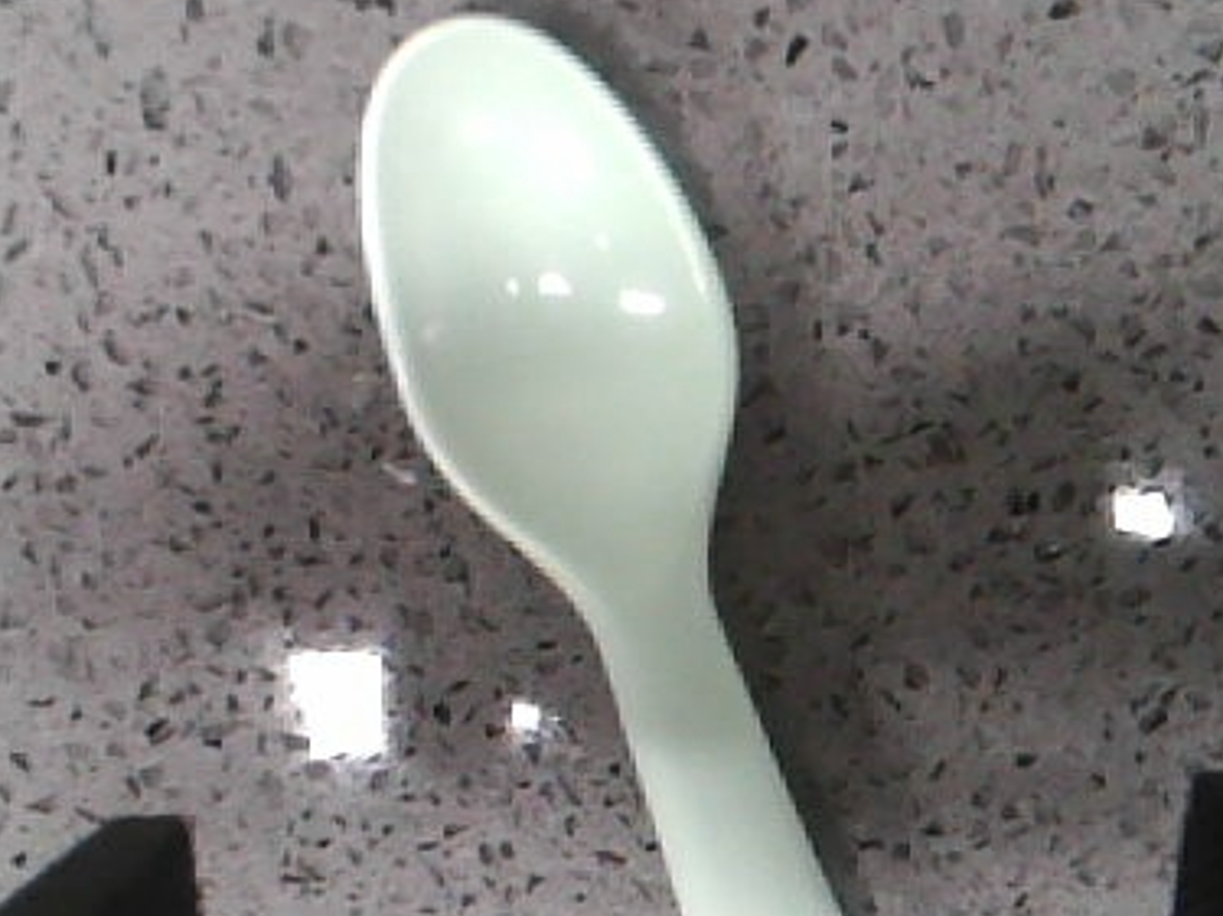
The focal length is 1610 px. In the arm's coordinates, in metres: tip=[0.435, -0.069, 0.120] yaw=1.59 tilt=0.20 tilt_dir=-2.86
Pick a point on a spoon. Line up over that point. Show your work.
Spoon: pixel (556, 311)
Spot straight below the gripper: (694, 699)
Error right in the image ≈ -0.015 m
Error up in the image ≈ 0.040 m
Image right, in the arm's axes = (cos(yaw), sin(yaw)) = (cos(1.59), sin(1.59)) = (-0.019, 1.000)
Image up, in the arm's axes = (-sin(yaw), cos(yaw)) = (-1.000, -0.019)
Move = error right × image right + error up × image up = -0.015 × (-0.019, 1.000) + 0.040 × (-1.000, -0.019) = (-0.040, -0.016) m
Goal = tip + move = (0.435, -0.069) + (-0.040, -0.016) = (0.395, -0.085) m
Length of the move = √((-0.040)² + (-0.016)²) = 0.043 m
Lined up to begin with (within 0.02 m)? 0.043 ≥ 0.02, so no
